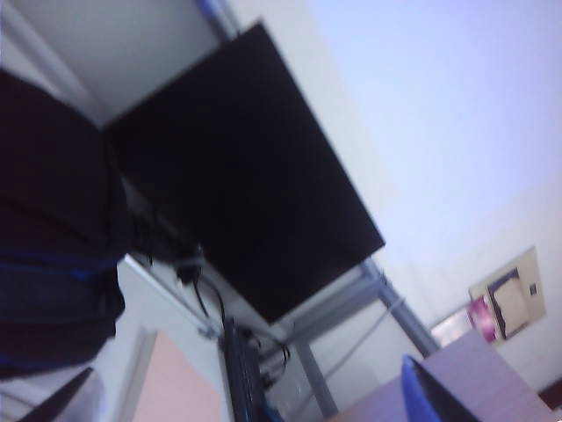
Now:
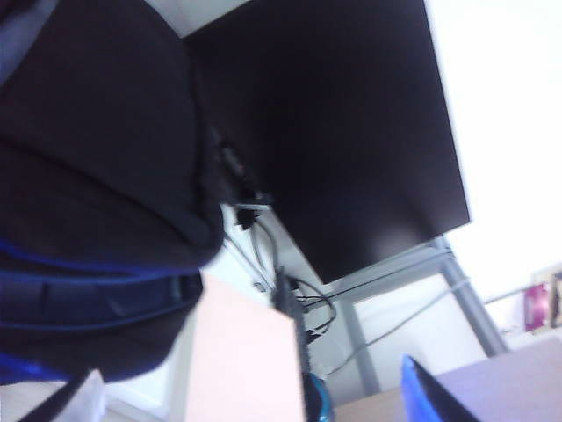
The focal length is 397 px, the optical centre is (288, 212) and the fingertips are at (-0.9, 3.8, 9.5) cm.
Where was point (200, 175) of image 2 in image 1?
[109, 211]
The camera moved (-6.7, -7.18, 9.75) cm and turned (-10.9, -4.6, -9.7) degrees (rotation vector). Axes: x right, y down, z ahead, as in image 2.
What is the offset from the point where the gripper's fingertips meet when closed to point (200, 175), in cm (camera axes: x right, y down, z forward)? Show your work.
In image 1: (109, 211)
Lens distortion: small
Without the rotation = (109, 211) rotated by (10.9, 4.6, 9.7) degrees = (151, 108)
Disparity in y = 108 − 175 = -67 px
Pixels from centre = 108 − 212 = -104 px
Depth = (focal length × move down − pixels from centre × move ahead) ÷ disparity = (397 × (-7.18) − (-104) × 9.75) ÷ (-67) = (-2850.46 − (-1014)) ÷ (-67) = -1836.46 ÷ (-67) = 27.4 cm
Right of the camera = (x − centre x) × depth ÷ focal length = (200 − 288) × 27.4 ÷ 397 = -6.1 cm
Down from the camera = (y − centre y) × depth ÷ focal length = (175 − 212) × 27.4 ÷ 397 = -2.6 cm
From the fingertips = (right, down, depth) − fingertips = (-6.1, -2.6, 27.4) − (-0.9, 3.8, 9.5) = (-5.2, -6.4, 17.9) cm
Would the fingertips close on that exact spot? no
